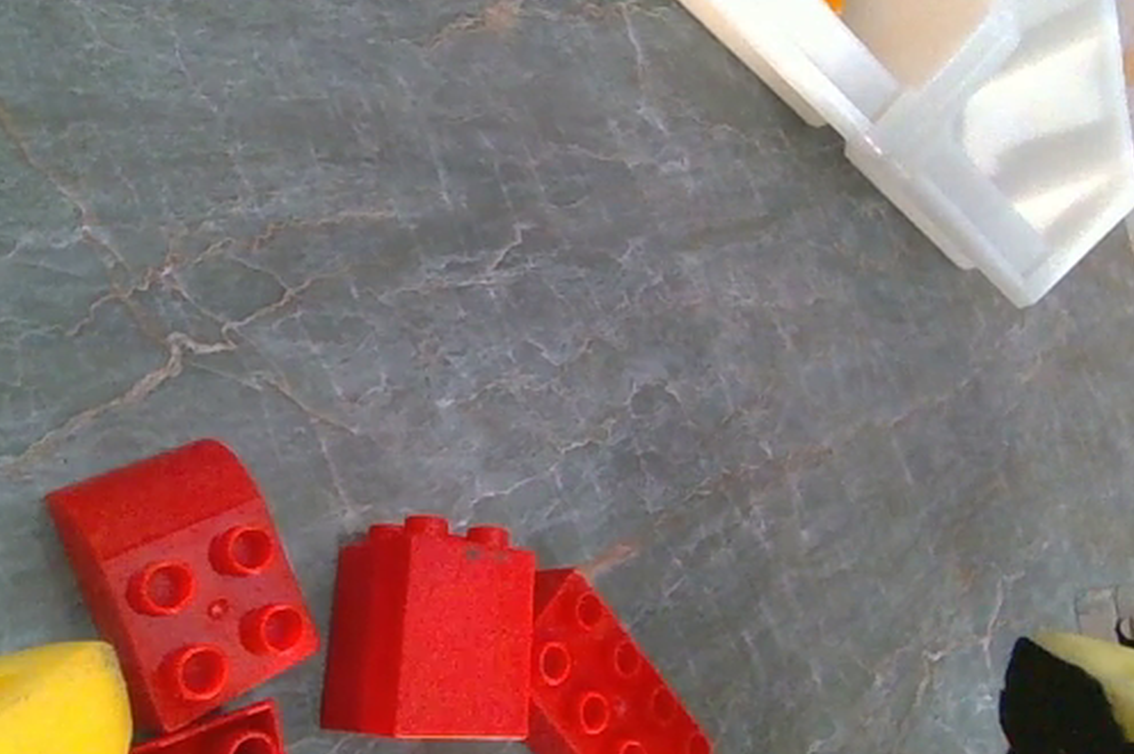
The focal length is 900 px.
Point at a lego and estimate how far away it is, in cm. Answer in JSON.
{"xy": [184, 576], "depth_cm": 15.9}
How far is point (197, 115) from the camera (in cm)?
20.8
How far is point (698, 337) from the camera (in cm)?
30.1
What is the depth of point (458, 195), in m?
0.25
